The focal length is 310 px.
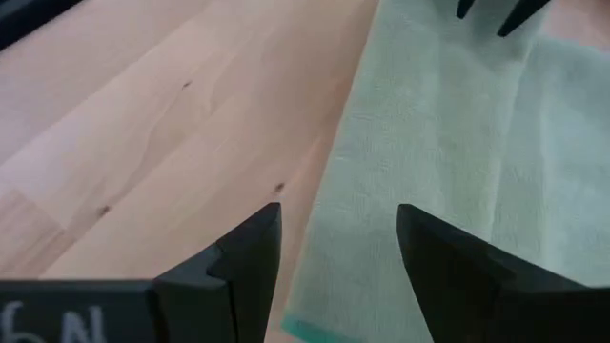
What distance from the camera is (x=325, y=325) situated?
0.13m

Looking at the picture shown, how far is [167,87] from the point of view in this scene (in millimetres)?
159

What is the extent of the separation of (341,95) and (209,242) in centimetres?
10.6

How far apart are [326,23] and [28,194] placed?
179 mm

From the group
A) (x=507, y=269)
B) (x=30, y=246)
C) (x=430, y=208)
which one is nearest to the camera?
(x=507, y=269)

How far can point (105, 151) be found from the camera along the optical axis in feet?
0.47

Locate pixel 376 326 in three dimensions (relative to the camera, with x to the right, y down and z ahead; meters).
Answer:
(0.032, 0.068, 0.134)

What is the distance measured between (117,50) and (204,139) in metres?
0.07

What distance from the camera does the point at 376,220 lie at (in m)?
0.15

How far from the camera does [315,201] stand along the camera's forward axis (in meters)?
0.15

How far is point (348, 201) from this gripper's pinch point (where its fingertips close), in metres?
0.04

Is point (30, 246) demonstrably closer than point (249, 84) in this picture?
Yes

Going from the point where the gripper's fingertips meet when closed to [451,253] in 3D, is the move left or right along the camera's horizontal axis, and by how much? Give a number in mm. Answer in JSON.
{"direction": "right", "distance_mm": 24}

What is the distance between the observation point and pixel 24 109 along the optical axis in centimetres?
14.1

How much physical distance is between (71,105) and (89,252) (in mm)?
72

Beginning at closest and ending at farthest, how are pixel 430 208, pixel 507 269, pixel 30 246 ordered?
pixel 507 269, pixel 30 246, pixel 430 208

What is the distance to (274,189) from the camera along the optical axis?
152mm

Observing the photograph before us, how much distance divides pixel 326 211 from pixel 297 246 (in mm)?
21

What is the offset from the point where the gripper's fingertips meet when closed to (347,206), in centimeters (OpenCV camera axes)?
(1.1, -0.2, 4.0)

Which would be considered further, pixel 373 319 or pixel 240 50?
pixel 240 50

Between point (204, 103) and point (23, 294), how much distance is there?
136 millimetres

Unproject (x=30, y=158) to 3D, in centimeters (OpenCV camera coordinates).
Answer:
(-12.1, -0.5, 13.5)

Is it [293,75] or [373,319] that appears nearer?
[373,319]

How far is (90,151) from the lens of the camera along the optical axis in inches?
5.56

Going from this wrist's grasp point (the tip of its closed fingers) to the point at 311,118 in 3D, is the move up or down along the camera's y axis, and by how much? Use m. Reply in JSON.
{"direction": "up", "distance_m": 0.047}

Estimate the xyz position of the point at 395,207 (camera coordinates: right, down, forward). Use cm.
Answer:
(4.6, 1.8, 15.3)

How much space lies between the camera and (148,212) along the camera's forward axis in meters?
0.14
